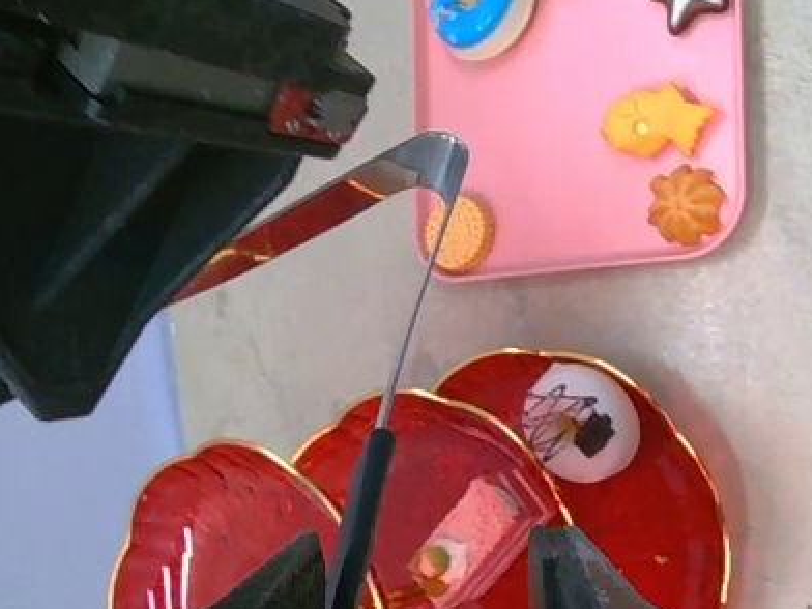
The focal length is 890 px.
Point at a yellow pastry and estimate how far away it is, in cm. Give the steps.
Position in the image: (651, 121)
Edges: (603, 120), (709, 120)
Apparent size = 709 - 603 = 106 px
Physical size ≈ 5.9 cm
Depth = focal length * physical size / apparent size = 890 * 5.9 / 106 = 49.5 cm
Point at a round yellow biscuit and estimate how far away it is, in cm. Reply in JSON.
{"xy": [462, 253], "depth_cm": 55.8}
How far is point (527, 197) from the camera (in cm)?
54.1
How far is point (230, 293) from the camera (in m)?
0.709
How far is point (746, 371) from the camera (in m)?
0.470
